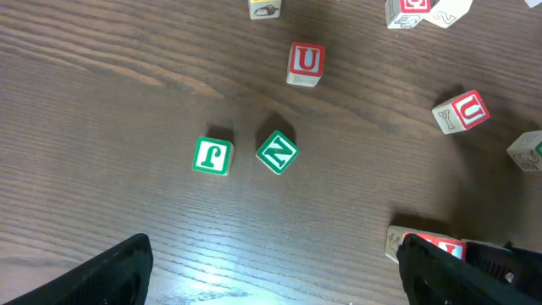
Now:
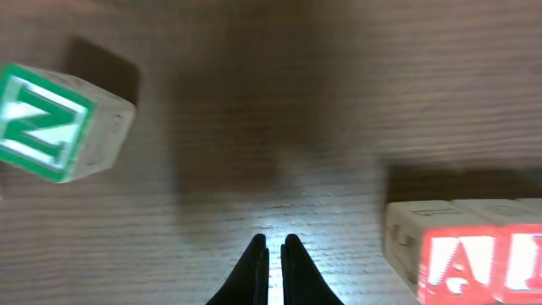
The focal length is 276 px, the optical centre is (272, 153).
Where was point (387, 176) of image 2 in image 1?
[392, 211]
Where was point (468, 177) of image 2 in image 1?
[429, 222]
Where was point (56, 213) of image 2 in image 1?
[245, 187]
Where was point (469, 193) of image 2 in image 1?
[428, 229]
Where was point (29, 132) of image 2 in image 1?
[274, 153]
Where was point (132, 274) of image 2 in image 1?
[268, 225]
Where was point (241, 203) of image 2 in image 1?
[326, 205]
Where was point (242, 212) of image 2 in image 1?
[326, 209]
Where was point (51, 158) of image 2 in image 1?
[278, 164]
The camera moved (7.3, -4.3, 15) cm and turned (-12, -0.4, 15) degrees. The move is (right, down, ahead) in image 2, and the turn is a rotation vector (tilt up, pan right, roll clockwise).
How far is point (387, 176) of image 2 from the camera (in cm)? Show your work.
Same point in image 1: (392, 211)
Lens distortion: small
Without the rotation = (392, 211) rotated by (12, 0.4, -15) degrees = (396, 120)
Disparity in y = 120 - 176 = -56 px
Pixels from centre = 120 - 153 = -33 px
Depth = (focal length · move down - pixels from centre · move ahead) / disparity = (276 · (-4.3) - (-33) · 15) / (-56) = (-1186.8 - (-495)) / (-56) = -691.8 / (-56) = 12.4 cm
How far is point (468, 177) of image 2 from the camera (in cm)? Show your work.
Same point in image 1: (429, 222)
Lens distortion: small
Without the rotation = (429, 222) rotated by (12, 0.4, -15) degrees = (434, 121)
Disparity in y = 121 - 177 = -56 px
Pixels from centre = 121 - 153 = -32 px
Depth = (focal length · move down - pixels from centre · move ahead) / disparity = (276 · (-4.3) - (-32) · 15) / (-56) = (-1186.8 - (-480)) / (-56) = -706.8 / (-56) = 12.6 cm
